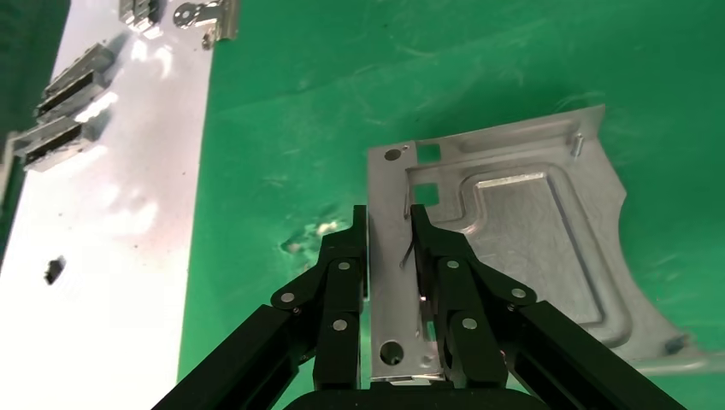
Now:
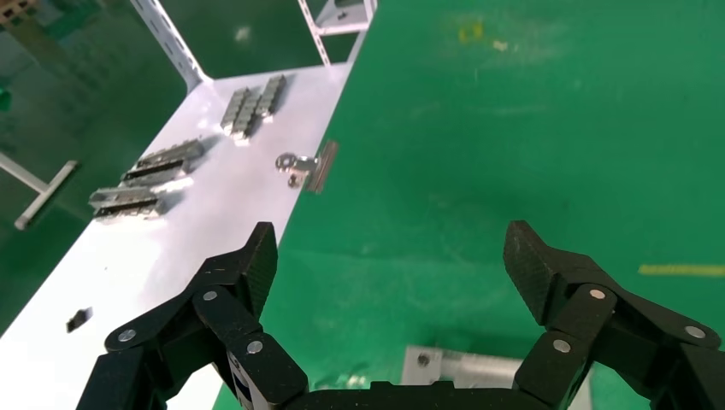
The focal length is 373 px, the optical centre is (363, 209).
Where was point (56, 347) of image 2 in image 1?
[43, 301]
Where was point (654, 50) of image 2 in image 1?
out of view
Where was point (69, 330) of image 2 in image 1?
[49, 283]
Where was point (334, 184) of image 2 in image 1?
[248, 20]
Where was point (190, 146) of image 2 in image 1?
[94, 54]
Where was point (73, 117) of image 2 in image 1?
out of view
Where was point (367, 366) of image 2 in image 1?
[335, 208]
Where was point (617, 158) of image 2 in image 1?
out of view
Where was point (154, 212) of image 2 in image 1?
[84, 139]
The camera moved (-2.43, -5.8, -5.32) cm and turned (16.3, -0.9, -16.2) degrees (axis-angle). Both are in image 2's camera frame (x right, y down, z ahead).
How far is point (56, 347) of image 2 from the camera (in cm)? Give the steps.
Match in image 1: (43, 301)
Lens distortion: small
With the camera's turn undone = (43, 301) rotated by (-16.3, 0.9, 16.2) degrees = (-1, 317)
Disparity in x = -1 - 56 = -57 px
Pixels from centre = -1 - 363 = -364 px
Depth = (focal length * move right - pixels from centre * move ahead) / disparity = (373 * (-2.43) - (-364) * (-5.32)) / (-57) = (-906.39 - 1936.48) / (-57) = -2842.87 / (-57) = 49.9 cm
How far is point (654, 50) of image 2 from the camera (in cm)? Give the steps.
Match in image 1: out of view, so can't triangulate
Depth by eye ≈ 40.1 cm
